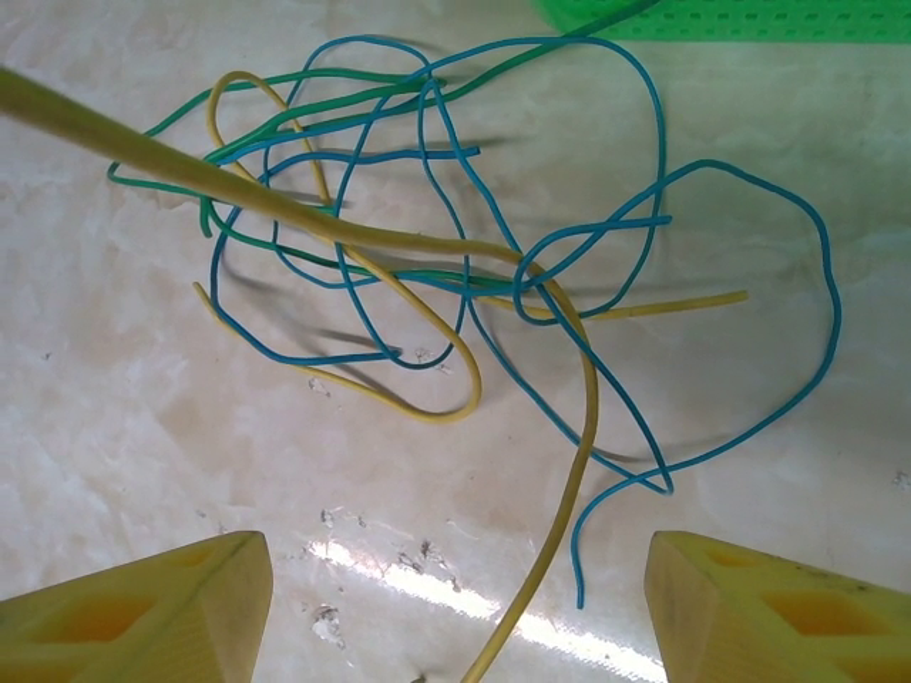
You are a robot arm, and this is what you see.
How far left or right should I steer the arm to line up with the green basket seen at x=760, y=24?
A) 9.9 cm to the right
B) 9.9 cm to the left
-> A
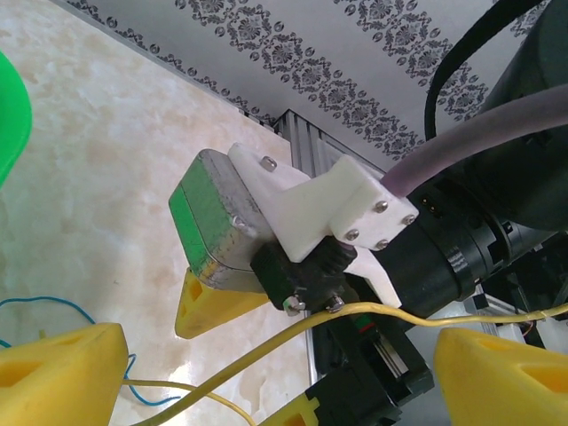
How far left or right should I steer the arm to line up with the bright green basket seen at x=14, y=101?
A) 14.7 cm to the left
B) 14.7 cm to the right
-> A
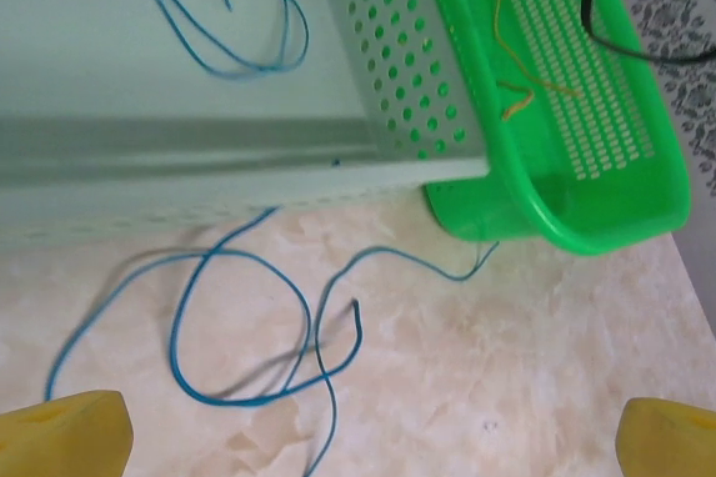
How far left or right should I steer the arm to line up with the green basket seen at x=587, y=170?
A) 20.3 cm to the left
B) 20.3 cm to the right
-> B
